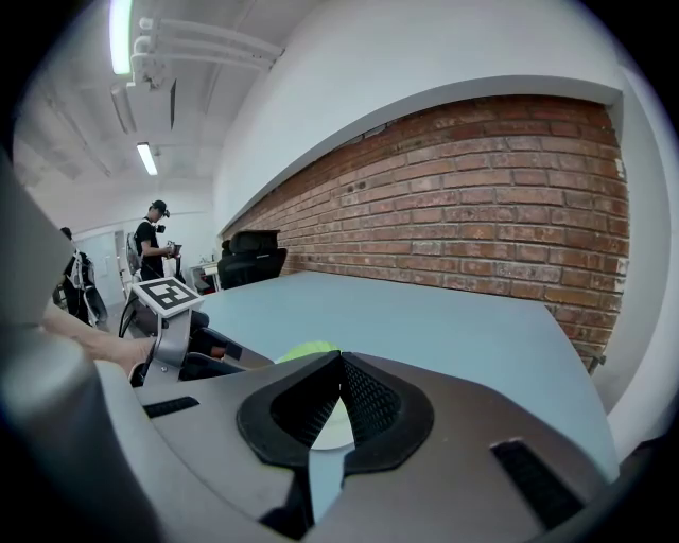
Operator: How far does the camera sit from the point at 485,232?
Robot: In this image, the depth of the point at 485,232 is roughly 395 mm.
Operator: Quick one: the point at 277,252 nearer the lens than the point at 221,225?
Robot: Yep
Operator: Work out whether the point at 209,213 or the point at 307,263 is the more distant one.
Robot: Comparing the point at 307,263 and the point at 209,213, the more distant object is the point at 209,213.
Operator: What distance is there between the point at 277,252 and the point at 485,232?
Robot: The straight-line distance between the point at 277,252 and the point at 485,232 is 1104 mm.
